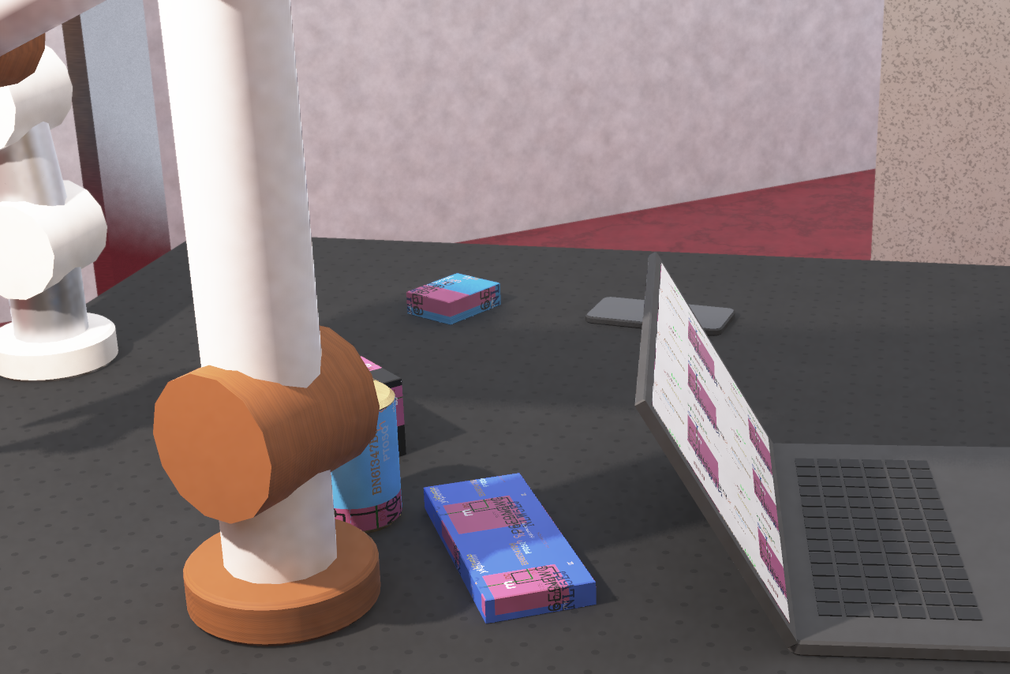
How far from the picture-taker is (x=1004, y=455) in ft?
4.229

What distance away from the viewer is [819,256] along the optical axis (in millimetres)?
4096

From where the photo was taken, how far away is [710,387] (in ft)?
3.922

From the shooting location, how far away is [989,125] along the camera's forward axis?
7.410ft

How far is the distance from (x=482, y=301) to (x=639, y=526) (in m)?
0.563

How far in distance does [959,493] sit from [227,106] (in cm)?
66.8

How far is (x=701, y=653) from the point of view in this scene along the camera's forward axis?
3.386 feet

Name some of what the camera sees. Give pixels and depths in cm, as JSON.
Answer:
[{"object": "laptop", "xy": [832, 511], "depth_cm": 119.8}]

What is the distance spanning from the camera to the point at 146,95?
338.3 centimetres

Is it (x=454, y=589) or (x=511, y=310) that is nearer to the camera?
(x=454, y=589)

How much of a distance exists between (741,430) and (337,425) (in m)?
0.353

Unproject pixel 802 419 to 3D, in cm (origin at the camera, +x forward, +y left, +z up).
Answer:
(140.7, -27.9, -7.7)

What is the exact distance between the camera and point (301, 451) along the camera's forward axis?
3.362 feet

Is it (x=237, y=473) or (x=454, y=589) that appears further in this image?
(x=454, y=589)

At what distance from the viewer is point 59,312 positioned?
5.153ft

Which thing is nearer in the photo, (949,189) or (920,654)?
(920,654)

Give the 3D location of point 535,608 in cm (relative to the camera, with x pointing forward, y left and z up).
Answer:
(108.5, -2.2, -19.7)

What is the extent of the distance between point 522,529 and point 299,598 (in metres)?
0.201
